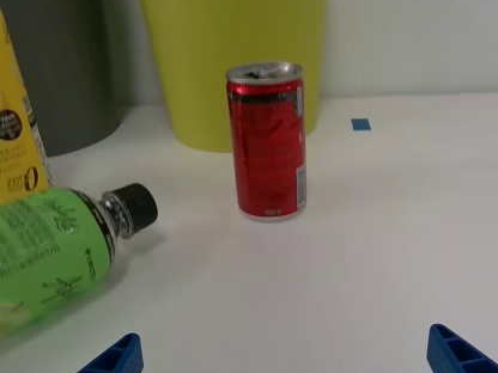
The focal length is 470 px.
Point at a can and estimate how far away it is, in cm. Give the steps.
Position in the image: (269, 140)
Opposite edges: (264, 62), (270, 217)
Apparent size = √((270 - 264)² + (217 - 62)²) = 155 px
Real size ≈ 10.9 cm
Distance = focal length · real size / apparent size = 470 · 10.9 / 155 = 33.1 cm
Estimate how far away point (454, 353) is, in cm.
13.7
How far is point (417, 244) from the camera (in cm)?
31.3
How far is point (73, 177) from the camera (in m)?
0.426
